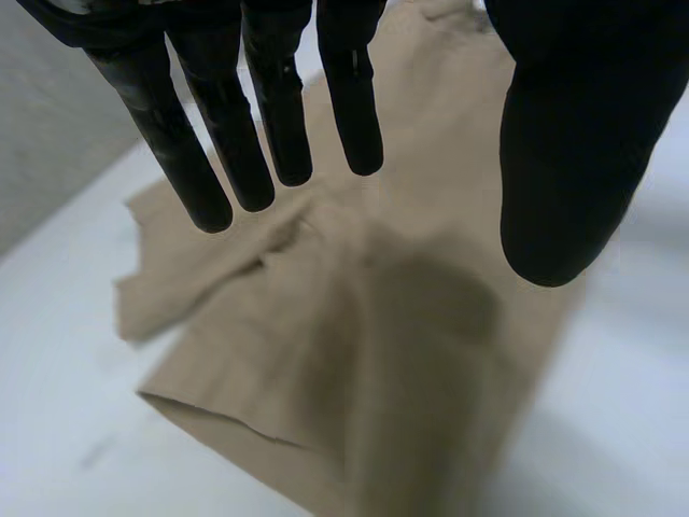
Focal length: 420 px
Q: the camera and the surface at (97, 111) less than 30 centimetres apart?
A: nope
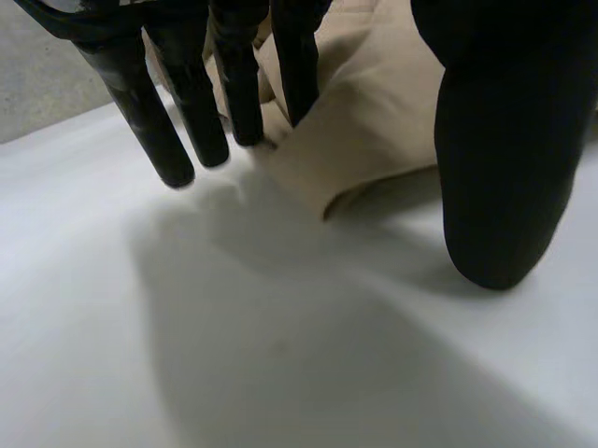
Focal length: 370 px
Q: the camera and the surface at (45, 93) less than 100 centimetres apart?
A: yep
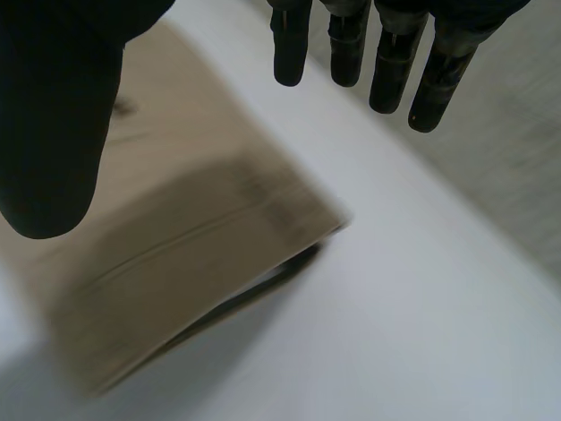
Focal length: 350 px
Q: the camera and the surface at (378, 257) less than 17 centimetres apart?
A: nope
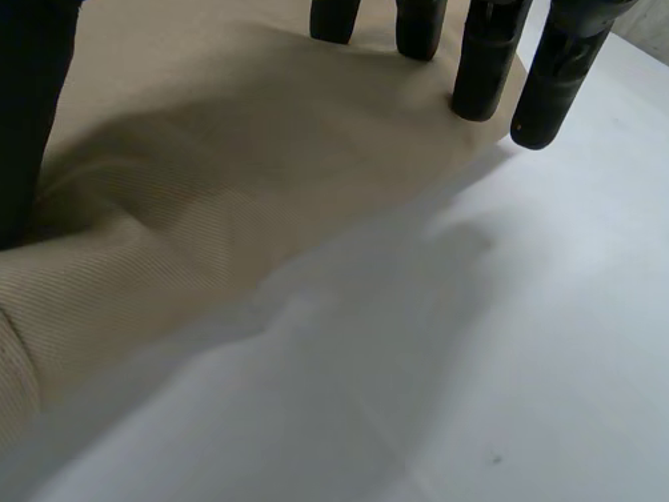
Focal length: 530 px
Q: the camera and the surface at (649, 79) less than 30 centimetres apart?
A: nope
